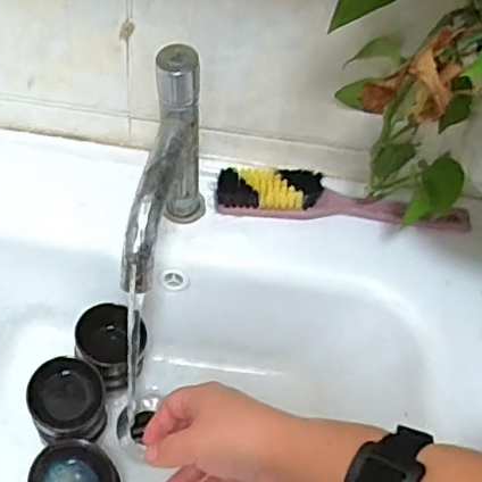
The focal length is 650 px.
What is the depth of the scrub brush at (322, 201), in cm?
58.1
